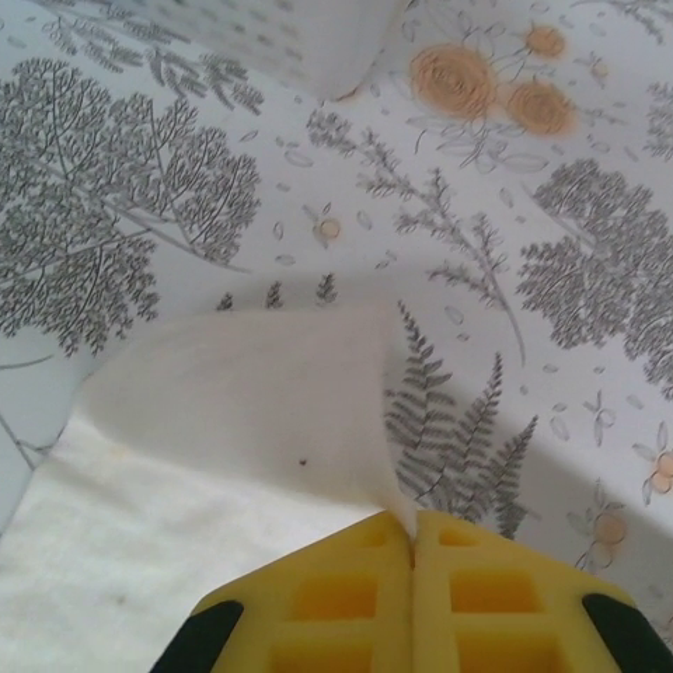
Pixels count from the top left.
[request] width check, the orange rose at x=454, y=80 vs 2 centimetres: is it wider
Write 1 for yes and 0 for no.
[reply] 1
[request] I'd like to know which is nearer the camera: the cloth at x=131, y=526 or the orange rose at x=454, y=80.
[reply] The cloth
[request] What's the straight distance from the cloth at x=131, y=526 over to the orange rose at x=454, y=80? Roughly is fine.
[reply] Around 0.22 metres
